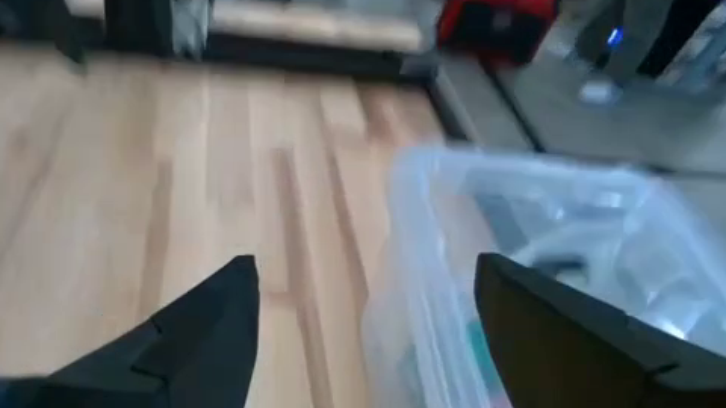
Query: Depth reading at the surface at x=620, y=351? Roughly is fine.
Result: 7 centimetres.
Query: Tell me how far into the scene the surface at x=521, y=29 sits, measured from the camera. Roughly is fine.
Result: 249 centimetres.
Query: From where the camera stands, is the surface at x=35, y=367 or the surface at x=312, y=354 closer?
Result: The surface at x=35, y=367.
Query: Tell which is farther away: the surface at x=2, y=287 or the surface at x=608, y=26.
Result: The surface at x=608, y=26.
